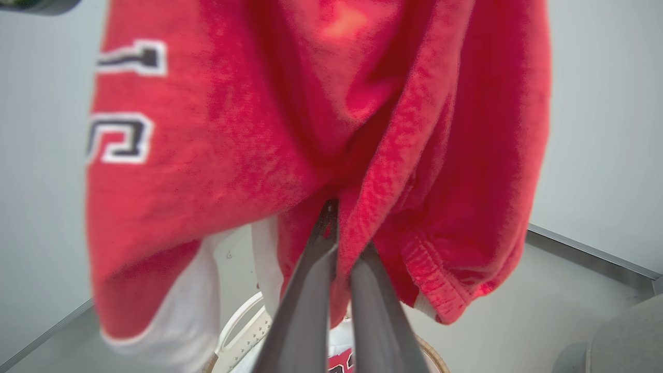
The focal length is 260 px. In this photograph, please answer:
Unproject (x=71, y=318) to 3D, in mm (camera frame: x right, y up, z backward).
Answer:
(-482, -246, -441)

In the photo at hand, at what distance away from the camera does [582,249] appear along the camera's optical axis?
53.6 centimetres

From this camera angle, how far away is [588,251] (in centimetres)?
53.0

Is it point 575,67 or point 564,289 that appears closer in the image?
point 575,67

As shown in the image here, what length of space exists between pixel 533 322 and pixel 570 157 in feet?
1.079

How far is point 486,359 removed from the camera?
44.5 cm

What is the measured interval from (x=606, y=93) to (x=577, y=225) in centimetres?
27.8

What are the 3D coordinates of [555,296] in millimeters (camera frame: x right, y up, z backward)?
(479, -236, -525)

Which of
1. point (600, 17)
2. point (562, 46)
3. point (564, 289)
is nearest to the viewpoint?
point (600, 17)

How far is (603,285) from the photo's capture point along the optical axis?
53.4 centimetres

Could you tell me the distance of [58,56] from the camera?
1.073ft

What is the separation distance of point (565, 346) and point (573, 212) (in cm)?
26.1

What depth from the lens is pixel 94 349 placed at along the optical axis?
0.453 metres

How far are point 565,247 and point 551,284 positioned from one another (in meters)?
0.139

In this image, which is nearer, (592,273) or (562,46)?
(562,46)

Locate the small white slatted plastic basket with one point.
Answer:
(247, 329)

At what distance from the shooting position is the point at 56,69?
0.329m

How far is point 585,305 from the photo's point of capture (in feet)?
1.652
